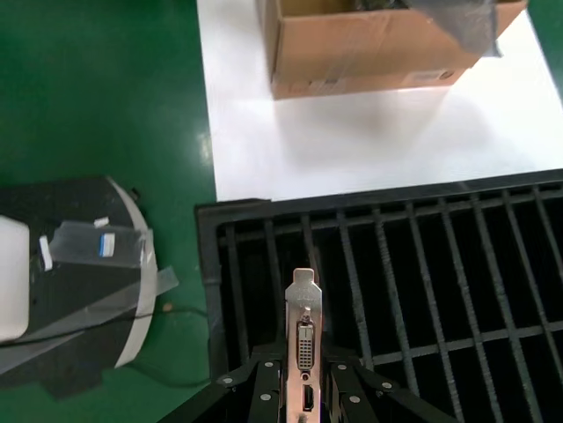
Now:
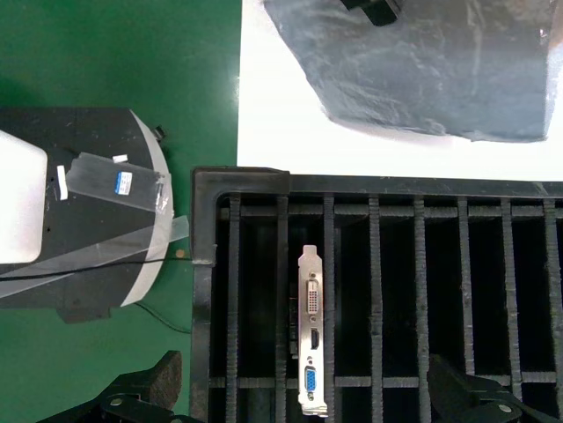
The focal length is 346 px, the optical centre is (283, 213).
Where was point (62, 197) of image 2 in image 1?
[47, 268]
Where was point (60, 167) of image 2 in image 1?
[42, 239]
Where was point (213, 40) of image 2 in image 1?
[175, 104]
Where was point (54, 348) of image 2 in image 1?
out of view
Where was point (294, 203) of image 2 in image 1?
[277, 225]
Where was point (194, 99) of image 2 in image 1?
[164, 159]
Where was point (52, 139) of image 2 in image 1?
[32, 213]
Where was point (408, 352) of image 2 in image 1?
[390, 335]
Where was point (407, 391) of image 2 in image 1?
[395, 368]
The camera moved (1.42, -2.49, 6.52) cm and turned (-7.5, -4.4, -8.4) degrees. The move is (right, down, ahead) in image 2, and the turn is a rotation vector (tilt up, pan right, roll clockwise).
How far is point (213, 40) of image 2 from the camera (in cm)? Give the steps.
In image 1: (175, 104)
Lens distortion: small
Corrected for the turn = (175, 104) rotated by (7.5, 4.4, 8.4) degrees = (219, 41)
Shift in x = 219 − 213 = 6 px, too small to triangulate
Estimated depth ≈ 125.2 cm
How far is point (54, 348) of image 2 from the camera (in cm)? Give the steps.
In image 1: out of view, so can't triangulate
Estimated depth ≈ 106.0 cm
